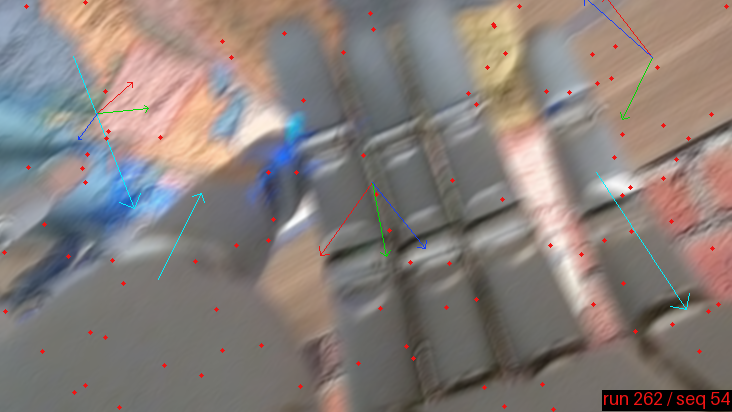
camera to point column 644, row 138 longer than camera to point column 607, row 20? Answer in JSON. {"value": true}
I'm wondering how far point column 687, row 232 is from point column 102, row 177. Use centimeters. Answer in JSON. {"value_cm": 47.7}
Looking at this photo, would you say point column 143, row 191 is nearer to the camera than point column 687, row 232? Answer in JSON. {"value": true}
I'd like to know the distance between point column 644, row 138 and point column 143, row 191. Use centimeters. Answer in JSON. {"value_cm": 39.6}
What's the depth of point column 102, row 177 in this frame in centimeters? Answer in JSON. {"value_cm": 31.2}
